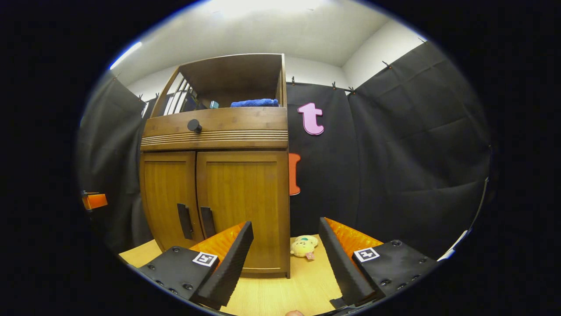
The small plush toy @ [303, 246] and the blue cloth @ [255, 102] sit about 33.8 in from each other.
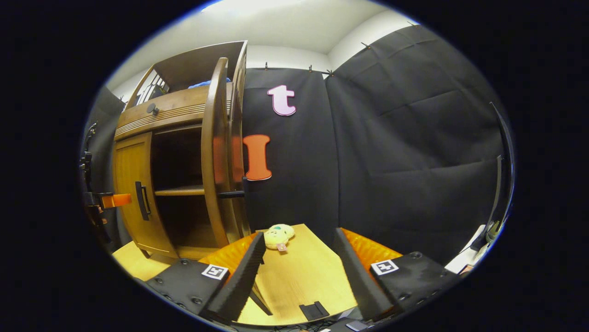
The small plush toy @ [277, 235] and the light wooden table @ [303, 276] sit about 12.8 in from each other.
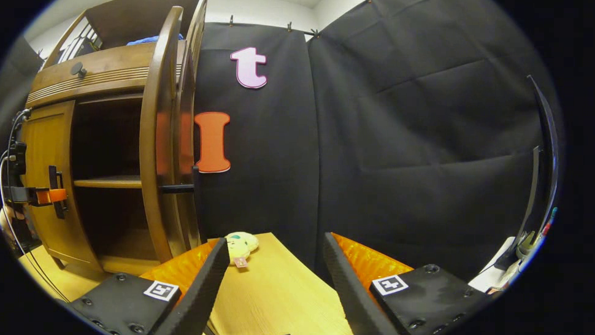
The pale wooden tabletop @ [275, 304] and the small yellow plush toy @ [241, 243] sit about 14.5 in from each other.
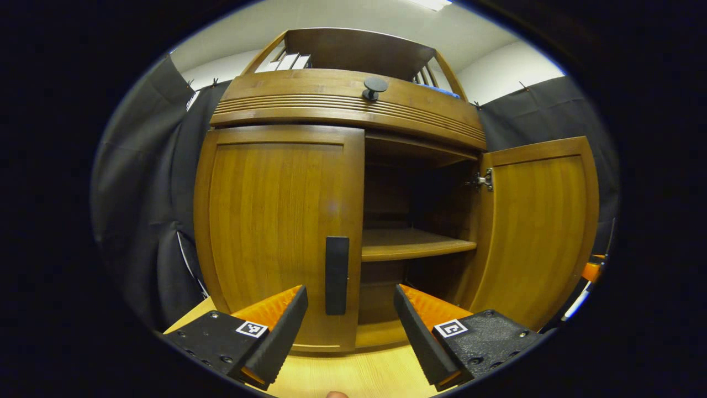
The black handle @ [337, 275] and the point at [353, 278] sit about 1.9 in from each other.
